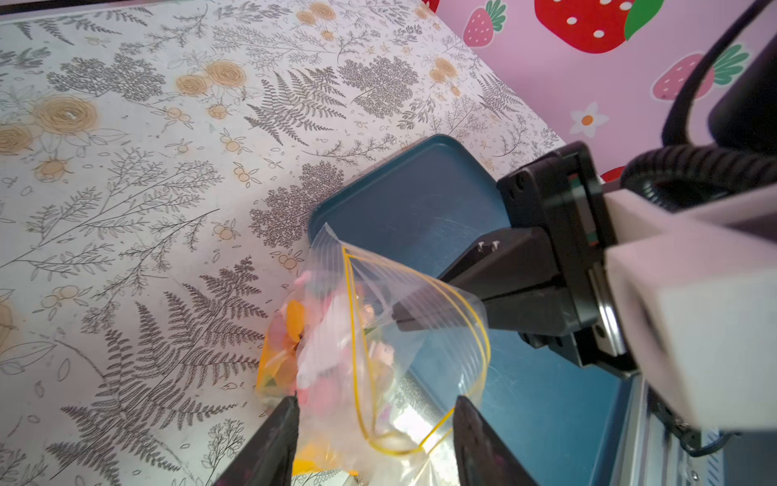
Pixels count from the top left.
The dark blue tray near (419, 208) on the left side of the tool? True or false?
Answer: false
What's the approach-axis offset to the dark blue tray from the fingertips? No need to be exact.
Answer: 0.24 metres
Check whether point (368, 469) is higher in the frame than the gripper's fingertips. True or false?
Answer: false
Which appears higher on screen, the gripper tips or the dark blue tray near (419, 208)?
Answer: the dark blue tray near (419, 208)
